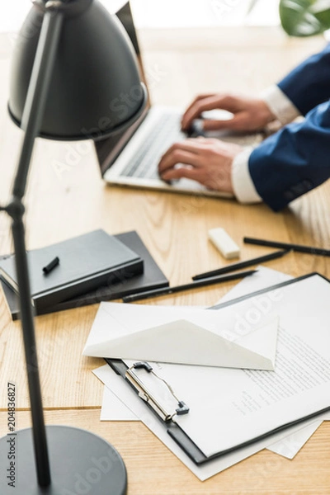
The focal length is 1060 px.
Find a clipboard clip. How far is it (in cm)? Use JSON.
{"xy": [152, 395], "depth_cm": 113.8}
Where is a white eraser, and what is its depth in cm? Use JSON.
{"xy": [223, 242], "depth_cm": 139.1}
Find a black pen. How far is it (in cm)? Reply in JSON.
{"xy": [187, 286], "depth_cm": 131.7}
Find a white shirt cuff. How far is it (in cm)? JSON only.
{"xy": [243, 178], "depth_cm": 148.8}
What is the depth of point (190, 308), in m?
1.28
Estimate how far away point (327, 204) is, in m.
1.50
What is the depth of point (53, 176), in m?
1.57
